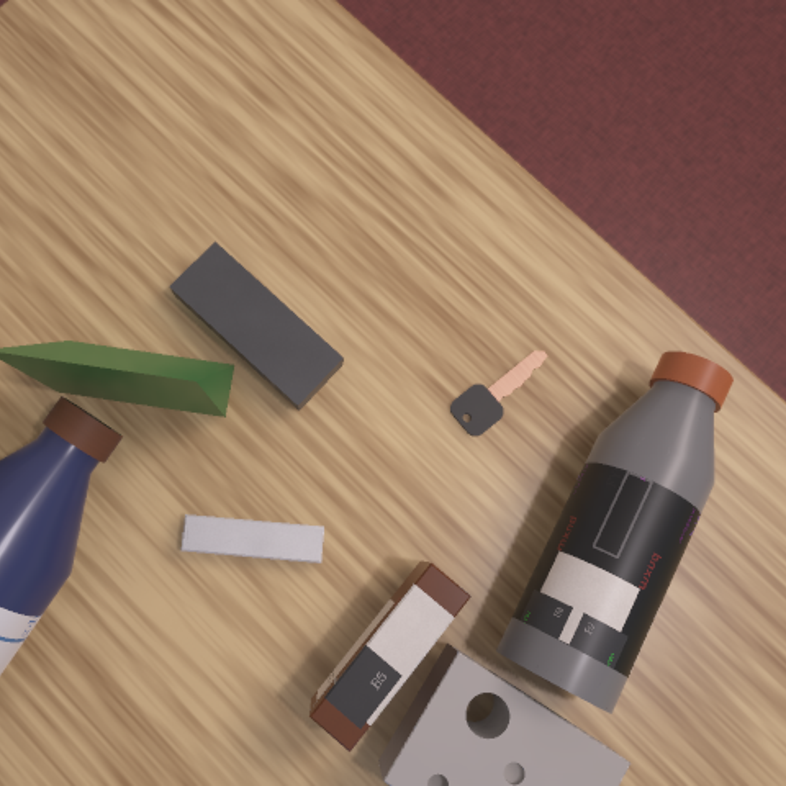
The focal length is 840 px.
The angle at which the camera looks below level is 79 degrees.
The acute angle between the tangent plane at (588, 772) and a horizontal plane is 0 degrees.
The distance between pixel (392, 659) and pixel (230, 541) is 86mm.
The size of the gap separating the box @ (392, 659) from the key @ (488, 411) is 60mm.
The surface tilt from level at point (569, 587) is 38 degrees.
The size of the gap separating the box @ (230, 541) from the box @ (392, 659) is 32mm.
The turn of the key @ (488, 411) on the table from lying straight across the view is 40 degrees.
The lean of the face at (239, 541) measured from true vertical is 90 degrees.
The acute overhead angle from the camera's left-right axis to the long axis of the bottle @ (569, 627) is 63 degrees.
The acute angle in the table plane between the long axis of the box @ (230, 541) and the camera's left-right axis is 4 degrees.
